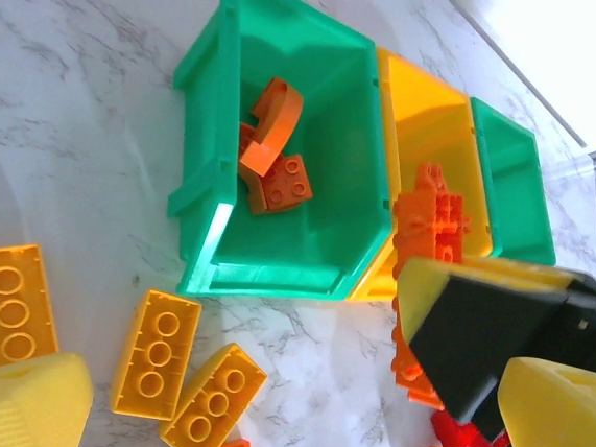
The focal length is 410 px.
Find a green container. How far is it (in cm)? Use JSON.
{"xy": [311, 251], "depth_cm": 30.8}
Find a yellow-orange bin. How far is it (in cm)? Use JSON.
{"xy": [428, 117], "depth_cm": 36.5}
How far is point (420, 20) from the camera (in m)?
0.488
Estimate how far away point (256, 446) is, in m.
0.262
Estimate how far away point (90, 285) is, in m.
0.223
